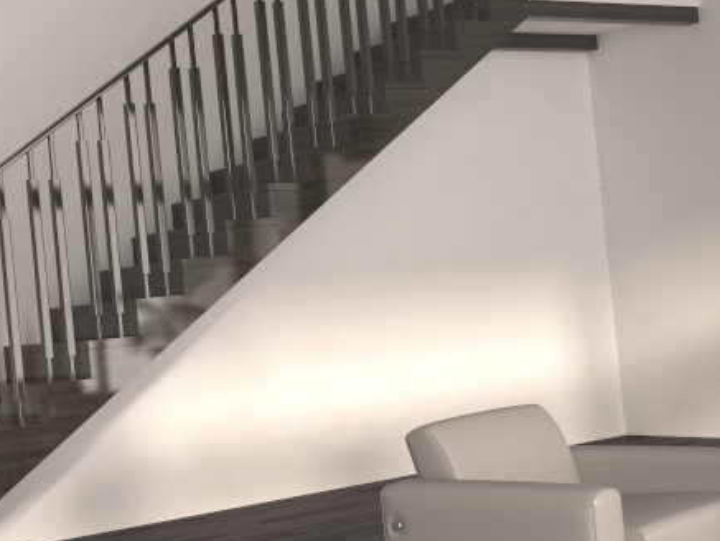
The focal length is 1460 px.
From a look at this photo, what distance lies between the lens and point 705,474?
487 cm

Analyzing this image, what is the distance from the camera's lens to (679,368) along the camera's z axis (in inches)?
390

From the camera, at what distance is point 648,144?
10.00 meters

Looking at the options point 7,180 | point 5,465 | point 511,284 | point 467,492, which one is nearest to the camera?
point 467,492

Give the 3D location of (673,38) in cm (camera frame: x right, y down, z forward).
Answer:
(205, -152, 977)

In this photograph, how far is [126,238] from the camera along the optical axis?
807 cm

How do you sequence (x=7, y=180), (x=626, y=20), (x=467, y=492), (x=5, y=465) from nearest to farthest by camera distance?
(x=467, y=492)
(x=5, y=465)
(x=7, y=180)
(x=626, y=20)

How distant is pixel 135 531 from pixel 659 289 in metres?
4.11

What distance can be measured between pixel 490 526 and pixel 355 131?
12.3ft

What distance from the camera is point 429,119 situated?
9463 millimetres

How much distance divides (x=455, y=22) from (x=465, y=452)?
4.03 meters

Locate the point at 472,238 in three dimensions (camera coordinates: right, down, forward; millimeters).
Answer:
(726, -210, 9618)

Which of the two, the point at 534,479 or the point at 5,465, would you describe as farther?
the point at 5,465

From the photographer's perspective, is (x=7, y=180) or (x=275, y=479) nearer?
(x=7, y=180)

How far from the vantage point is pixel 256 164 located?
8036mm

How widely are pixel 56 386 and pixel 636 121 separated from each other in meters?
4.95

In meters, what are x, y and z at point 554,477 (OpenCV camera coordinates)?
(0.67, 0.71, 5.09)

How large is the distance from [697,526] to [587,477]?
0.74m

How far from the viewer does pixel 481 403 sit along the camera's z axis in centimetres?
957

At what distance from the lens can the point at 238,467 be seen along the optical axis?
841cm

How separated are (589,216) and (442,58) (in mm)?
2455

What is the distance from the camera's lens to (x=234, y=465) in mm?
8402

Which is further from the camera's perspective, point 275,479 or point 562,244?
point 562,244
